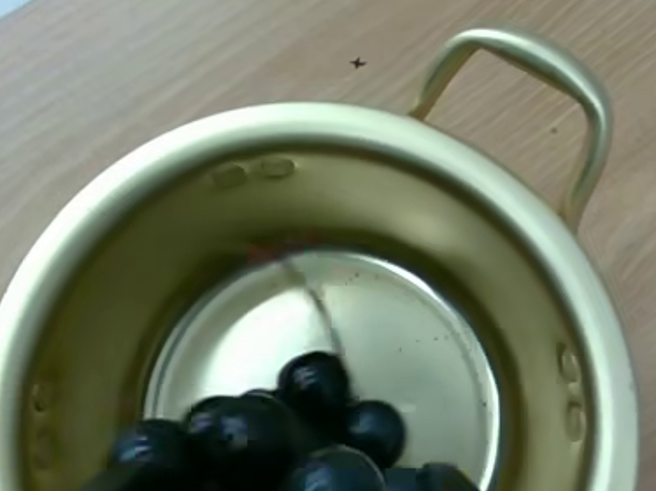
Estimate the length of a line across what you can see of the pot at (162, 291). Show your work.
Physical span ≈ 15.3 cm
Edge pixels: (18, 268), (613, 309)
Span in pixels = √((613 − 18)² + (309 − 268)²) = 596 px
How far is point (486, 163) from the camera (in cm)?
18.1
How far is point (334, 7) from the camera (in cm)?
27.0
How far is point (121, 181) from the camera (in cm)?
18.3
